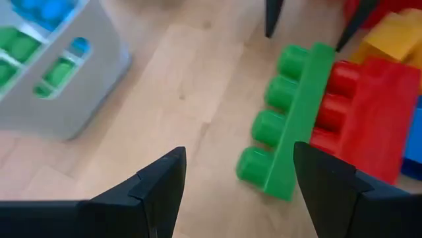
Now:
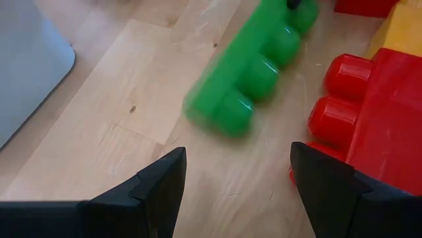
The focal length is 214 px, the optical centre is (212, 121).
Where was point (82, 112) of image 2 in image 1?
[141, 100]
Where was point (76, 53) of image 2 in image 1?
[129, 54]
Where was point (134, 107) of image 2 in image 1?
[182, 96]
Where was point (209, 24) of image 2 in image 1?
[238, 27]
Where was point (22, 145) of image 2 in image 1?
[98, 126]
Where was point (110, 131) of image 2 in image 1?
[165, 115]
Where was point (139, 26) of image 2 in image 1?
[180, 29]
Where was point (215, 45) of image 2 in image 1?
[244, 45]
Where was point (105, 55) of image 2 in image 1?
[155, 54]
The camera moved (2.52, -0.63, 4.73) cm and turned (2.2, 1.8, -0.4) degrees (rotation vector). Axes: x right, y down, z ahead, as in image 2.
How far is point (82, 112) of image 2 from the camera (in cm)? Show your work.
Match in image 1: (141, 100)
Lens distortion: small
Without the rotation = (141, 100) rotated by (-2.2, -1.8, 0.4) degrees = (134, 108)
Shift in x = 134 − 82 = 52 px
Pixels from centre = 134 − 212 = -78 px
Depth = (focal length × move right − pixels from centre × move ahead) ÷ shift = (214 × 2.52 − (-78) × 4.73) ÷ 52 = (539.28 − (-368.94)) ÷ 52 = 908.22 ÷ 52 = 17.5 cm
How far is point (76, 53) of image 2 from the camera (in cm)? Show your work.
Match in image 1: (129, 54)
Lens distortion: small
Without the rotation = (129, 54) rotated by (-2.2, -1.8, 0.4) degrees = (123, 62)
Shift in x = 123 − 76 = 47 px
Pixels from centre = 123 − 212 = -89 px
Depth = (focal length × move right − pixels from centre × move ahead) ÷ shift = (214 × 2.52 − (-89) × 4.73) ÷ 47 = (539.28 − (-420.97)) ÷ 47 = 960.25 ÷ 47 = 20.4 cm
